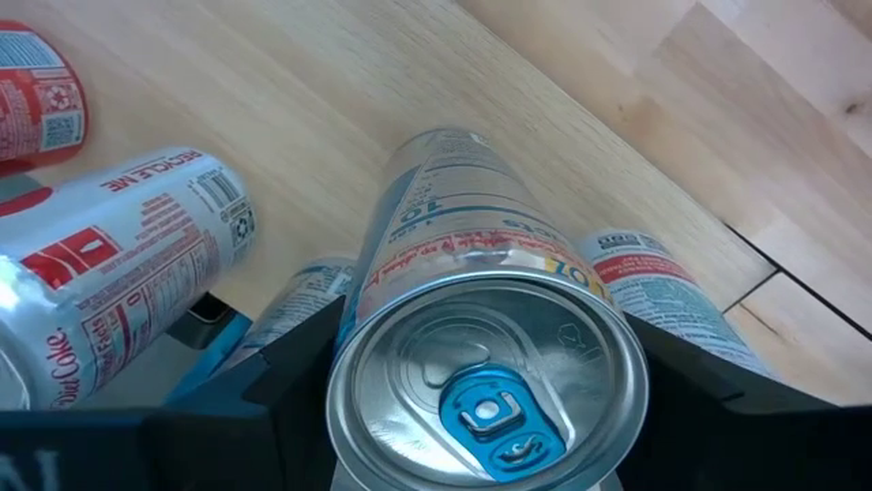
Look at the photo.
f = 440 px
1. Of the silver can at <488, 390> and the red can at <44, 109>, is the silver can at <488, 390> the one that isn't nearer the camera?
no
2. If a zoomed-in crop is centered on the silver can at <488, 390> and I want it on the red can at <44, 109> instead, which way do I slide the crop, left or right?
left
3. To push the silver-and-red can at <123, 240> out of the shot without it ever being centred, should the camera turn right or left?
right
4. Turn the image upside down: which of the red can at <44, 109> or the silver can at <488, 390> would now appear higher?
the silver can
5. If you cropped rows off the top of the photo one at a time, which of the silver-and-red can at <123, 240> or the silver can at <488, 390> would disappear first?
the silver-and-red can
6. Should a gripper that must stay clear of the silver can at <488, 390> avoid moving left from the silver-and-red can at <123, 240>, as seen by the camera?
no
